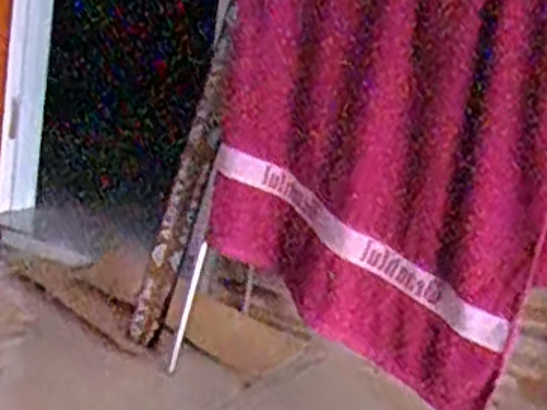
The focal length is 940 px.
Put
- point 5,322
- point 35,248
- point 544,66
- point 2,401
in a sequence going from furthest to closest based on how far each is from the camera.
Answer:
point 35,248, point 5,322, point 2,401, point 544,66

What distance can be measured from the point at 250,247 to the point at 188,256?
115 mm

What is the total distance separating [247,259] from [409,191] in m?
0.398

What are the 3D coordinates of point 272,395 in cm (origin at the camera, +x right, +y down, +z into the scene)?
(-0.3, 33.3, 165.2)

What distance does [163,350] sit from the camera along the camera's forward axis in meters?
1.662

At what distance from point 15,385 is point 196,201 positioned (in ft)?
1.485

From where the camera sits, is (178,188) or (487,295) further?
(178,188)

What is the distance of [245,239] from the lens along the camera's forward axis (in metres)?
1.685

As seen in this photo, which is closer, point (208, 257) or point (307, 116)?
point (307, 116)

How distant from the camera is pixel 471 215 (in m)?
1.376

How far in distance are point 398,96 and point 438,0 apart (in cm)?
16.0

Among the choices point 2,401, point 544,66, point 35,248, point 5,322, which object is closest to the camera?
point 544,66

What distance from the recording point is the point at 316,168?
1.517 metres

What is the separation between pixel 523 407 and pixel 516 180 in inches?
18.48

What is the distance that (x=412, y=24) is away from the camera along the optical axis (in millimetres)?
1408

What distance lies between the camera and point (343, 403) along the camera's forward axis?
1662 millimetres

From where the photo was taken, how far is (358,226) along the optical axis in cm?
146.7

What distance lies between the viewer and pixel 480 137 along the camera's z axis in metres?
1.382

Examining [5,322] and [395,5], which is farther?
[5,322]

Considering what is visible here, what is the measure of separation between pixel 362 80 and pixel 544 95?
283 millimetres

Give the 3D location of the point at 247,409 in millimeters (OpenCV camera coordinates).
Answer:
(-47, 356, 1647)

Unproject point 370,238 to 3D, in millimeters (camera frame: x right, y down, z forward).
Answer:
(146, 50, 1443)

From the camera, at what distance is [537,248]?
1.271 meters
